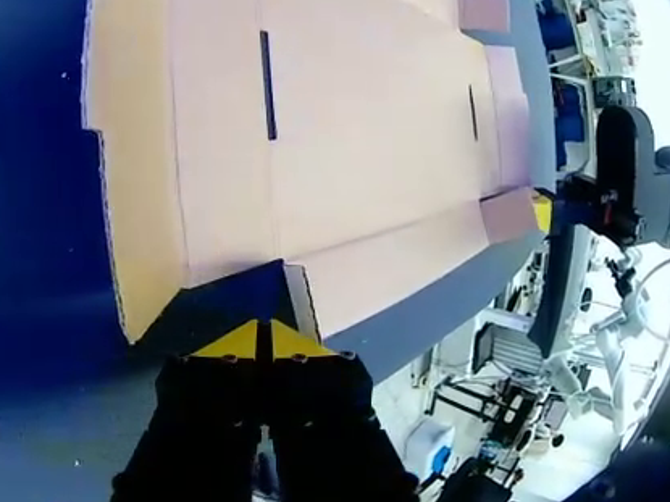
In this image, the depth of the spot at 480,104 is roughly 0.25 m.
The spot at 407,439 sits 2.15 m from the camera.
The camera's distance to the spot at 380,318 is greater than its distance to the spot at 291,121 by 0.07 m.
